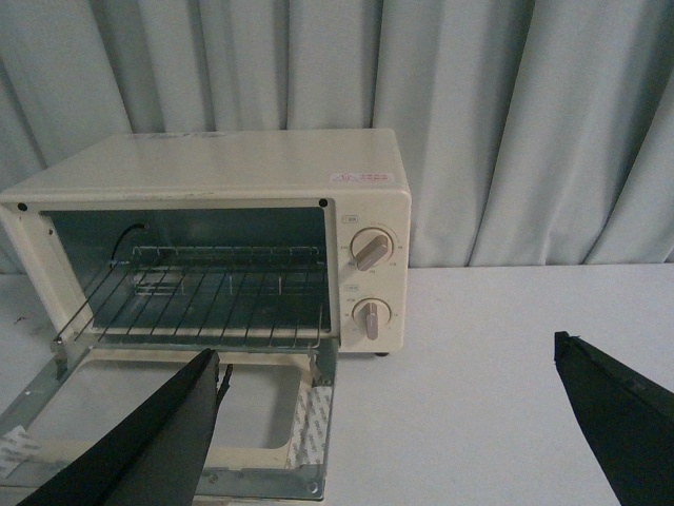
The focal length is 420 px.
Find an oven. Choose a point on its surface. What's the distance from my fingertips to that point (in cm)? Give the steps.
Where the fingertips would meet: pixel (370, 352), depth ≈ 10.0 cm
Oven: pixel (254, 247), depth ≈ 51.6 cm
Forward = object depth − fingertip depth = 51.6 − 10.0 = 41.6 cm
Right of the fingertips ≈ -11.0 cm
Down from the fingertips ≈ -3.6 cm
Straight-line distance = √(forward² + right² + down²) = √(41.6² + (-11.0)² + (-3.6)²) = 43.2 cm
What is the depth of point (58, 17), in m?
0.421
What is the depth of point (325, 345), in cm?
39.0
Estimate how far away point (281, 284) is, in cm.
47.9
